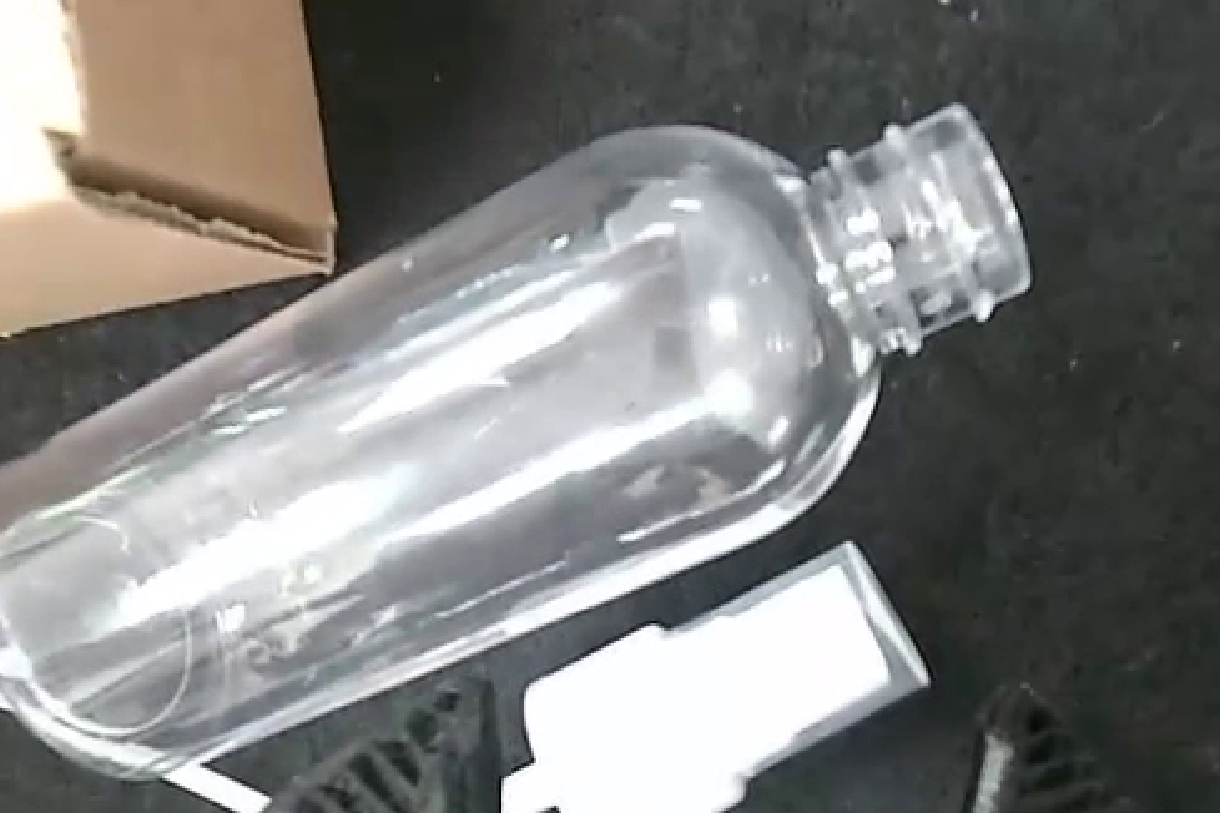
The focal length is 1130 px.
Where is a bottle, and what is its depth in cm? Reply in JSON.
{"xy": [600, 382], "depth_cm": 10.3}
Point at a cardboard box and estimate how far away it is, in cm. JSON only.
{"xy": [33, 150], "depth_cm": 10.0}
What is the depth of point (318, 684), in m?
0.122
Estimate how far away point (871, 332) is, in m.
0.103
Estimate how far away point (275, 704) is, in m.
0.124
